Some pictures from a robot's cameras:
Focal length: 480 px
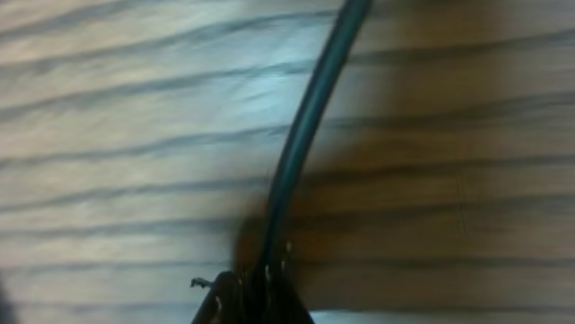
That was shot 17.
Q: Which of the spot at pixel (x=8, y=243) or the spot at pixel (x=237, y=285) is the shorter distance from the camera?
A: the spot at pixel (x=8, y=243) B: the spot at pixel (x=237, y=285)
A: B
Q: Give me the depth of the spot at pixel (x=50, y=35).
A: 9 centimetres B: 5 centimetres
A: A
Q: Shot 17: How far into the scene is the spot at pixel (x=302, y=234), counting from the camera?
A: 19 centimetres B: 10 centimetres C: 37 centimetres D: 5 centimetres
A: B
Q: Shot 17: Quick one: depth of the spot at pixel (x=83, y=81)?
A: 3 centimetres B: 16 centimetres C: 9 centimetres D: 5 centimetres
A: C
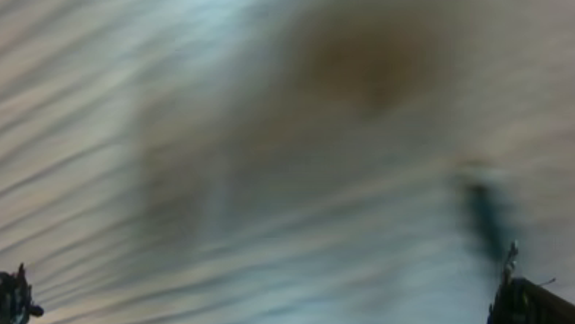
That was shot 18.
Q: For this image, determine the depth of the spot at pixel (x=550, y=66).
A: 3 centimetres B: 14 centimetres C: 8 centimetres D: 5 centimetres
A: B
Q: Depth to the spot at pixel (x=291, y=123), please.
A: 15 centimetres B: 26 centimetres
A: A
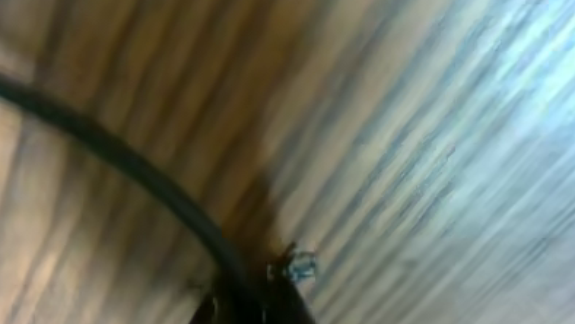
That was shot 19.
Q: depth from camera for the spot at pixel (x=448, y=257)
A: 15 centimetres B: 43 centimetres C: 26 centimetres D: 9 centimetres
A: D
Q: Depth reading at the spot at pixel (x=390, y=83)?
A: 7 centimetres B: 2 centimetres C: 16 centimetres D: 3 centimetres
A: A
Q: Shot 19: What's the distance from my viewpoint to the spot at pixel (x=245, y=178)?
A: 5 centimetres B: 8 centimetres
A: B
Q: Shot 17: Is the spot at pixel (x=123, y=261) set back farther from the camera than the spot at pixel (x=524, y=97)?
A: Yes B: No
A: A
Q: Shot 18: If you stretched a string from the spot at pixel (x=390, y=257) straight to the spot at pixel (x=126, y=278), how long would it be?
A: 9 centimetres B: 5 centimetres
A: A
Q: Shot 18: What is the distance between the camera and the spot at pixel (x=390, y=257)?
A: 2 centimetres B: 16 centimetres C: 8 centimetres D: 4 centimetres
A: B
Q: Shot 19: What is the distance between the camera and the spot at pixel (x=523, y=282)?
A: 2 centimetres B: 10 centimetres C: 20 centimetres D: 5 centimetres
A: B
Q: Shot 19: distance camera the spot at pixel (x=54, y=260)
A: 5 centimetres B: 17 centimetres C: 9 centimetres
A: C
